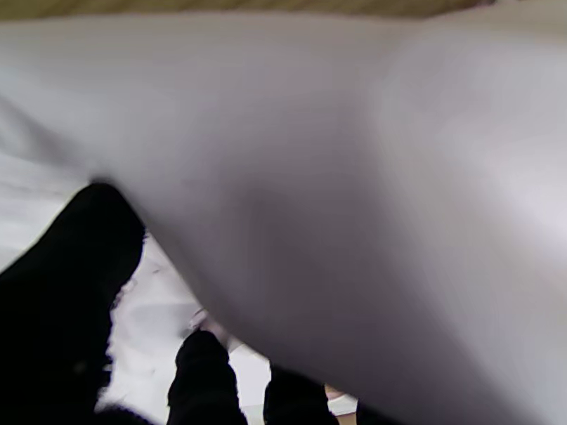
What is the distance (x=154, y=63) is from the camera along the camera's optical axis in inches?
3.34

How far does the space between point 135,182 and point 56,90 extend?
0.026m

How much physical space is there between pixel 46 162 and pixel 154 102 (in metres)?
0.040

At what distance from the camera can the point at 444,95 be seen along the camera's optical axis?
3.06 inches

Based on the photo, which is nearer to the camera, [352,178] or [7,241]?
[352,178]

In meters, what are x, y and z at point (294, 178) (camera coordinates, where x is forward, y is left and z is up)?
(0.088, -0.003, 0.008)

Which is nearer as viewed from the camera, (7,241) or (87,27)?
(87,27)

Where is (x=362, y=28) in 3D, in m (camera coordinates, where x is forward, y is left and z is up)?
(0.080, -0.017, 0.039)

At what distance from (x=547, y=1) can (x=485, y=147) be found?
3.4 cm

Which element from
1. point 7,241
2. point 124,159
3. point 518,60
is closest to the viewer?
point 518,60

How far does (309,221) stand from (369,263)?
0.017 m

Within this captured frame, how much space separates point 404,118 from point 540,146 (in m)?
0.033

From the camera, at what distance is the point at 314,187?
0.088 metres

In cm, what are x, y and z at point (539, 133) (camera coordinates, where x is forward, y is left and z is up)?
(8.0, -5.7, 1.8)

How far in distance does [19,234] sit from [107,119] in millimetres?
66

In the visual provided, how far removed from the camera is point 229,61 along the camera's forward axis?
83 millimetres

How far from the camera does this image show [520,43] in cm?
7.4

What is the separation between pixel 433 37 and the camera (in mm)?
77

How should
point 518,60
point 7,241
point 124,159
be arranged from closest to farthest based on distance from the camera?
point 518,60 → point 124,159 → point 7,241

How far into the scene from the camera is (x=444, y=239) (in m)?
0.085

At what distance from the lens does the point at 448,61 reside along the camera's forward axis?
76 mm

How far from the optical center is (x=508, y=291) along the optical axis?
0.290 ft
